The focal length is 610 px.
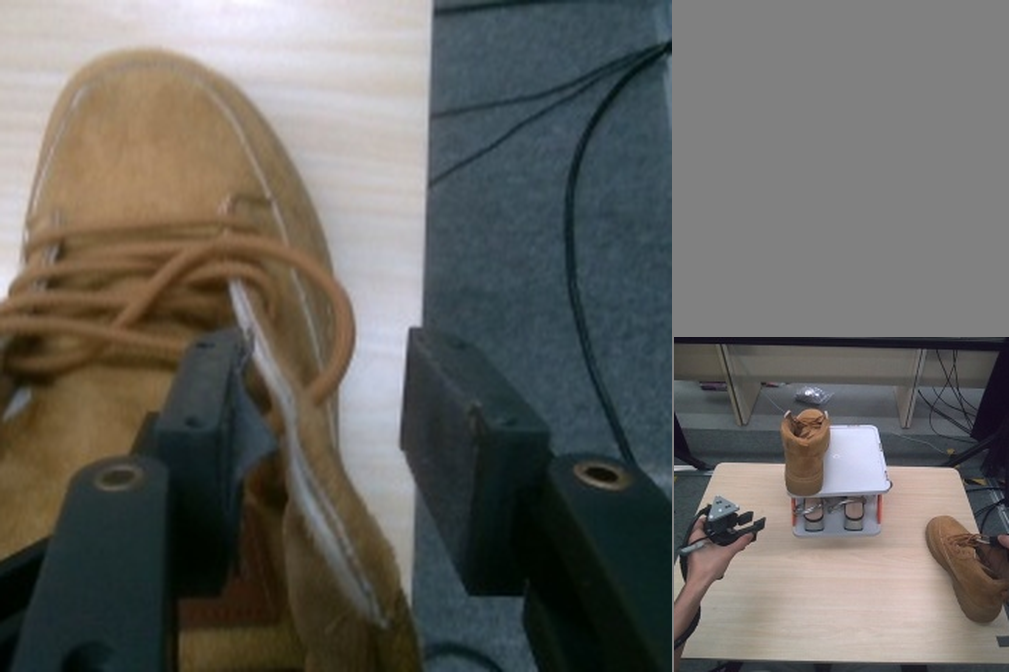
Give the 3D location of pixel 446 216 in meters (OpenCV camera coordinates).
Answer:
(0.178, -0.195, 1.023)

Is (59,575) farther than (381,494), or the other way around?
(381,494)

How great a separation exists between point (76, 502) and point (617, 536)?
56mm

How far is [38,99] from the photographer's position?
0.875 feet

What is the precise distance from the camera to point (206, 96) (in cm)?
21.3

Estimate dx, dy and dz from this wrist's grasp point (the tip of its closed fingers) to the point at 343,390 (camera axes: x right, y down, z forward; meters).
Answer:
(0.006, 0.013, 0.132)

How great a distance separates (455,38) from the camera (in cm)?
111.4

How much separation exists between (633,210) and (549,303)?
8.73 inches

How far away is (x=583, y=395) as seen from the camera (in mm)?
963

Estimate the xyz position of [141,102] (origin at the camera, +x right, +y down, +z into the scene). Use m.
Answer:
(-0.069, -0.083, 0.208)

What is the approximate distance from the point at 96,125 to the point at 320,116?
107mm

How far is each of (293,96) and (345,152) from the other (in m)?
0.04

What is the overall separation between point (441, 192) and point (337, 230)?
0.81 metres

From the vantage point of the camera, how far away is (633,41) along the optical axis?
113.3cm

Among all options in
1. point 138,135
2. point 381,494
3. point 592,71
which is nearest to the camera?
point 138,135

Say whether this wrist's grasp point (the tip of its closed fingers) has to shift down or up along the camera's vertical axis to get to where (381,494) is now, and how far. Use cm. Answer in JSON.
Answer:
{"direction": "down", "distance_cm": 5.2}

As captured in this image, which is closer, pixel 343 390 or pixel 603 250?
pixel 343 390

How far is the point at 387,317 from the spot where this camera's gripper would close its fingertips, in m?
0.14

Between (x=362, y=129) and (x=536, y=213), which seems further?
(x=536, y=213)

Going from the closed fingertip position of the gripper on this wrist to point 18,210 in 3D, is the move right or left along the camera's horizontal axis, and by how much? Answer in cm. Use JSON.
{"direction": "left", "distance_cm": 13.6}

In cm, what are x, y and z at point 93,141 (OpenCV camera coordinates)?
(-8.4, -6.8, 20.3)

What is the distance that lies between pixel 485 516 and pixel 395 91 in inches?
9.56

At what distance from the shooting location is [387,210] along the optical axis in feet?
0.88

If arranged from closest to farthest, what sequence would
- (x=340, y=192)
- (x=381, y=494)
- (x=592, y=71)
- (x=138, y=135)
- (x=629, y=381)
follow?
(x=138, y=135) → (x=381, y=494) → (x=340, y=192) → (x=629, y=381) → (x=592, y=71)

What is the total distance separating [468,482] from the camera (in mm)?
82

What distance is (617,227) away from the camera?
104.2 cm

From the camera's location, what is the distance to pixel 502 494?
8.0 centimetres
